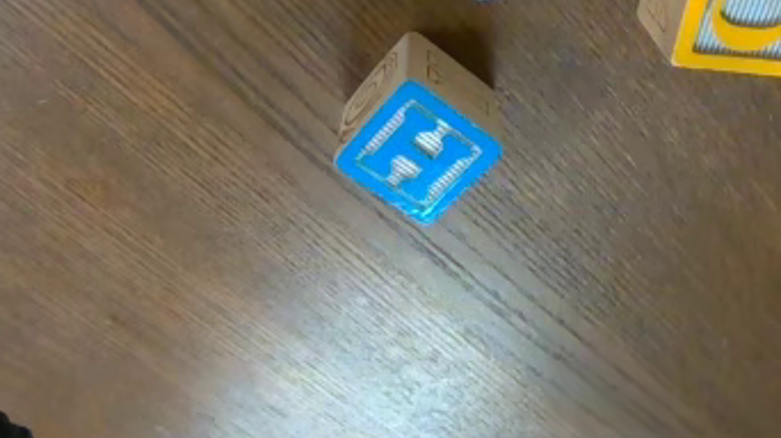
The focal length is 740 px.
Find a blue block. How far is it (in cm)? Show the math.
Position in the image: (421, 151)
Opposite edges: (370, 119), (465, 190)
Size in the image = √((465 - 370)² + (190 - 119)²) = 119 px
True size ≈ 2.9 cm
Depth = focal length · true size / size in the image = 740 · 2.9 / 119 = 18.0 cm
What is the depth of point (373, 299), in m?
0.242
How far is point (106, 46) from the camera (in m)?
0.196
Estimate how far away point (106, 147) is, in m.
0.214
